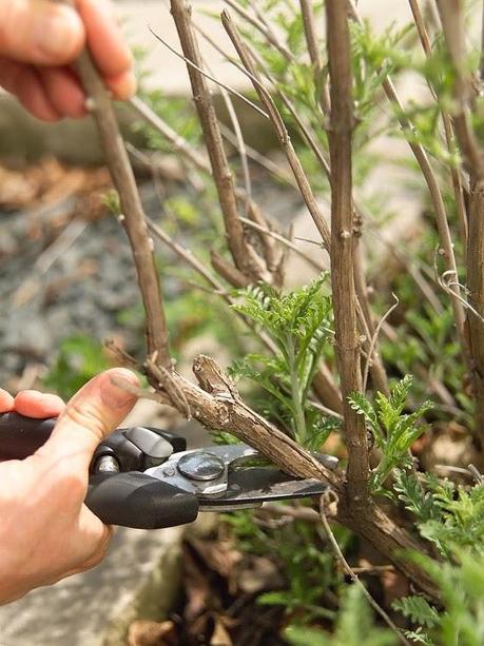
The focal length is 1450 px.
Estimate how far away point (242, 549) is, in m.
0.788
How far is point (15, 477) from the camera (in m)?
0.572
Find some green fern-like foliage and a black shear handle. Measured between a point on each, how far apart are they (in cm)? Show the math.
Green fern-like foliage: pixel (291, 356), depth ≈ 60.8 cm
Black shear handle: pixel (139, 501), depth ≈ 59.3 cm
Difference across the image ≈ 8.6 cm
Depth difference = 60.8 − 59.3 = 1.5 cm
Total distance = √(difference across the image² + depth difference²) = √(8.6² + 1.5²) = 8.7 cm
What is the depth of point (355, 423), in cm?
59.8
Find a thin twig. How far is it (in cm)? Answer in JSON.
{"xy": [129, 210], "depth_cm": 54.4}
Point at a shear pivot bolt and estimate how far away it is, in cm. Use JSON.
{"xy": [201, 466], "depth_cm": 62.0}
